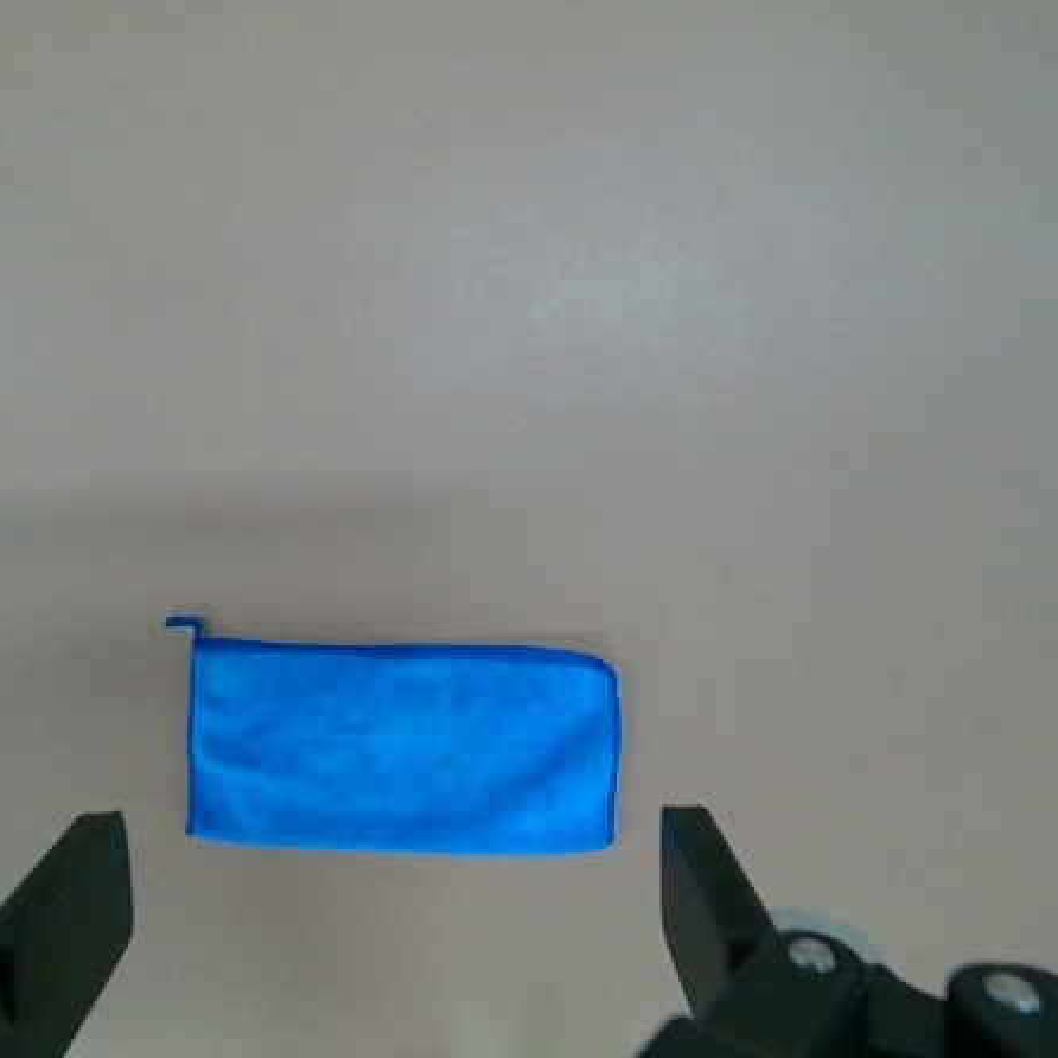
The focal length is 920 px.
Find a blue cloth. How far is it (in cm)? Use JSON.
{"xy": [406, 748], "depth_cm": 64.2}
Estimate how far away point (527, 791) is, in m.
0.643
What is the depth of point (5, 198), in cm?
59.9
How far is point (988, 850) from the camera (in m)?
0.645
